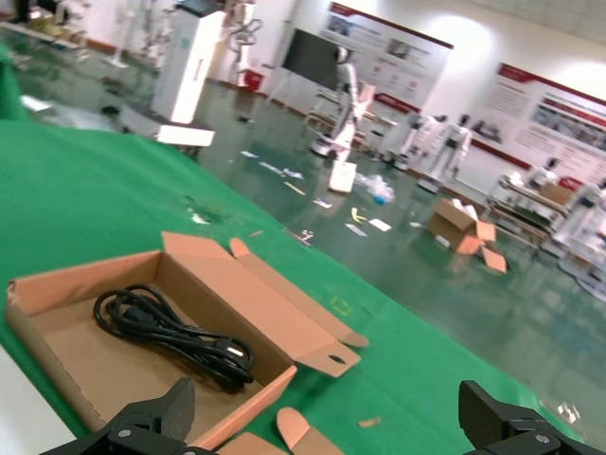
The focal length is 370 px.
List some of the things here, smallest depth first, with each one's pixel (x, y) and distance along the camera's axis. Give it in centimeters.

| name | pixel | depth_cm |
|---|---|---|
| open cardboard box | [98, 373] | 36.2 |
| black power cable | [138, 314] | 42.8 |
| white humanoid robot | [245, 27] | 295.6 |
| open cardboard box | [466, 235] | 415.5 |
| white humanoid robot | [590, 198] | 547.7 |
| red and white poster | [525, 118] | 566.3 |
| white humanoid robot | [536, 178] | 573.7 |
| white humanoid robot | [336, 144] | 574.5 |
| red and white poster | [404, 65] | 606.5 |
| white humanoid robot | [446, 164] | 609.7 |
| white humanoid robot | [427, 133] | 611.4 |
| black display screen | [310, 56] | 631.8 |

